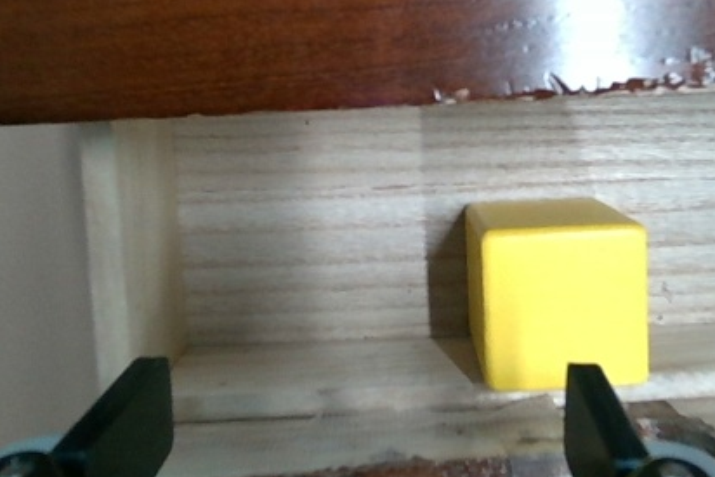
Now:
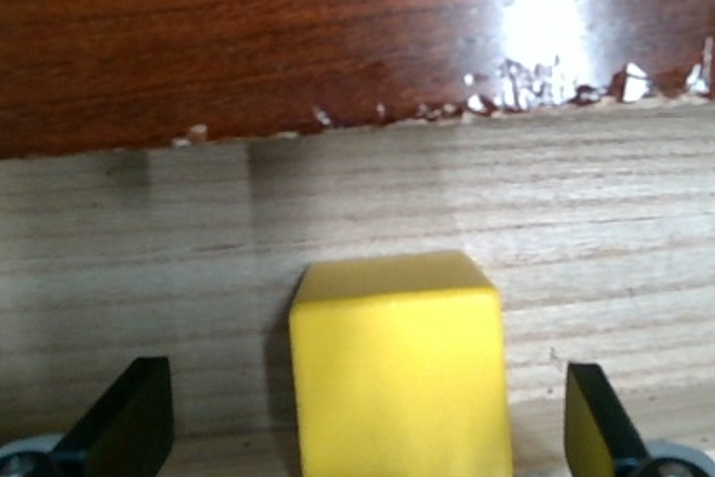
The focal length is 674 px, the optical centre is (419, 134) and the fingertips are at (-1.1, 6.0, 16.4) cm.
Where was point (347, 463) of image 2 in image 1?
[523, 357]
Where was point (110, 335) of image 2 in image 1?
[304, 255]
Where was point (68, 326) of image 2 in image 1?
[271, 246]
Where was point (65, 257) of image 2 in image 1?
[269, 190]
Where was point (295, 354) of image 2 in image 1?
[486, 271]
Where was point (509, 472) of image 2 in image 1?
[646, 372]
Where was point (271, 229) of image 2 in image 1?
[437, 174]
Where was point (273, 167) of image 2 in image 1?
[441, 122]
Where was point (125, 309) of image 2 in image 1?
[317, 234]
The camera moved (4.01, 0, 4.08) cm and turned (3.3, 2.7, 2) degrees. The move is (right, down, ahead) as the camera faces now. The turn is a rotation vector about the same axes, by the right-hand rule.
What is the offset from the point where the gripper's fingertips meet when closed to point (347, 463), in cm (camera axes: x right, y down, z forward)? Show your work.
Same point in image 1: (523, 357)
Lens distortion: small
Without the rotation = (523, 357) rotated by (-3.3, -2.7, -2) degrees = (501, 396)
Parallax in x = 501 - 347 = 154 px
Pixels from centre = 501 - 419 = 82 px
Depth = (focal length * move right - pixels from centre * move ahead) / parallax = (674 * 4.01 - 82 * 4.08) / 154 = (2702.74 - 334.56) / 154 = 2368.18 / 154 = 15.4 cm
Right of the camera = (x - centre x) * depth / focal length = (347 - 419) * 15.4 / 674 = -1.6 cm
Down from the camera = (y - centre y) * depth / focal length = (463 - 134) * 15.4 / 674 = 7.5 cm
From the fingertips = (right, down, depth) - fingertips = (-1.6, 7.5, 15.4) - (-1.1, 6.0, 16.4) = (-0.5, 1.5, -1.0) cm
Is that point where the fingertips would close? maybe
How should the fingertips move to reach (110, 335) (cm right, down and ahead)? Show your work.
Same point in image 1: (304, 255)
Lens distortion: small
Without the rotation = (304, 255) rotated by (-3.3, -2.7, -2) degrees = (274, 301)
Parallax in x = 274 - 110 = 164 px
Pixels from centre = 274 - 419 = -145 px
Depth = (focal length * move right - pixels from centre * move ahead) / parallax = (674 * 4.01 - (-145) * 4.08) / 164 = (2702.74 - (-591.6)) / 164 = 3294.34 / 164 = 20.1 cm
Right of the camera = (x - centre x) * depth / focal length = (110 - 419) * 20.1 / 674 = -9.2 cm
Down from the camera = (y - centre y) * depth / focal length = (335 - 134) * 20.1 / 674 = 6.0 cm
From the fingertips = (right, down, depth) - fingertips = (-9.2, 6.0, 20.1) - (-1.1, 6.0, 16.4) = (-8.1, 0.0, 3.7) cm
Is that point where the fingertips would close? no
